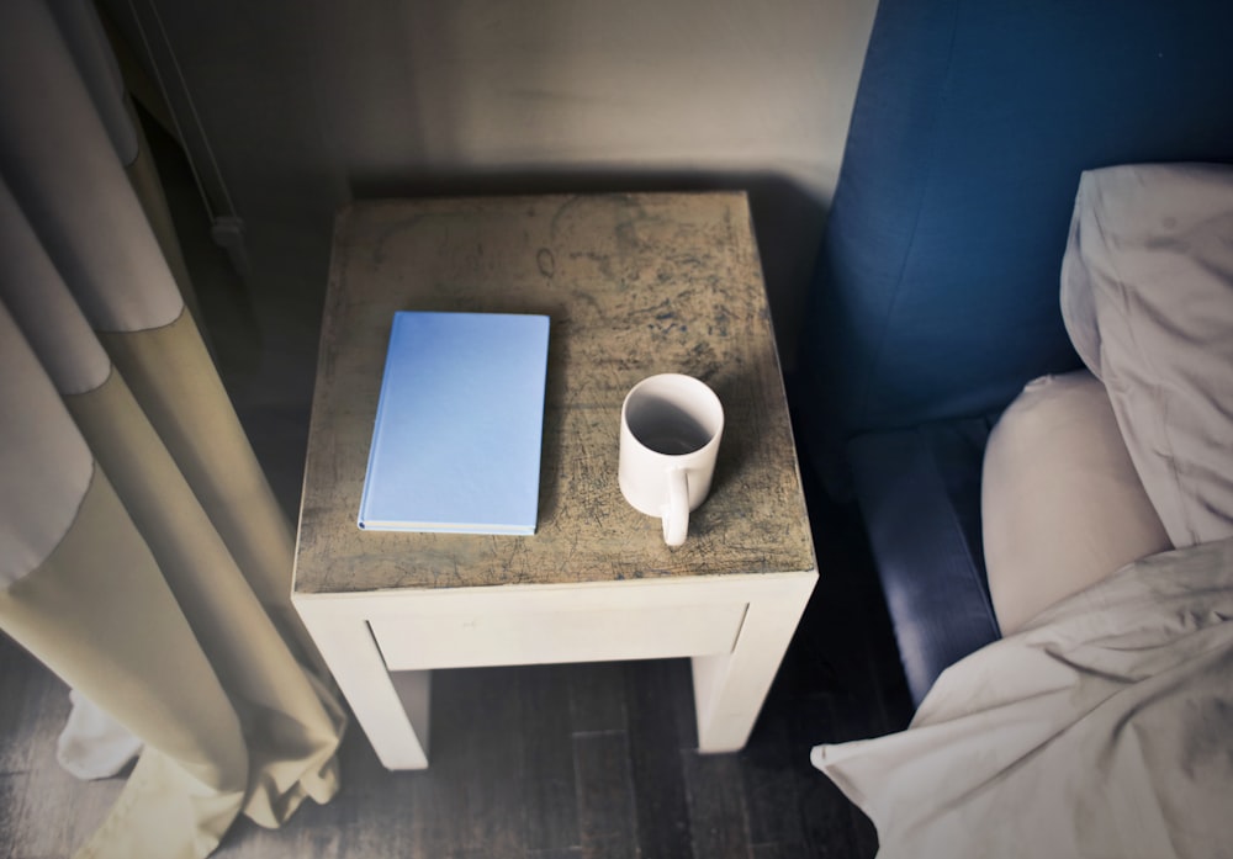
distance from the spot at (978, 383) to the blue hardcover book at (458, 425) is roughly 53.9 cm
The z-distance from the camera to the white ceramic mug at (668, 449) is 102.7 cm.
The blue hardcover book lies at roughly 104.1 cm from the camera.
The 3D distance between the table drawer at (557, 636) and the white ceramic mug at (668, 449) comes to 19.2 cm.
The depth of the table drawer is 107.7 cm.
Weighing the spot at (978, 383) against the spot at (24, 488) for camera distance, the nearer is the spot at (24, 488).
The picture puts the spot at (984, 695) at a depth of 106.1 cm.
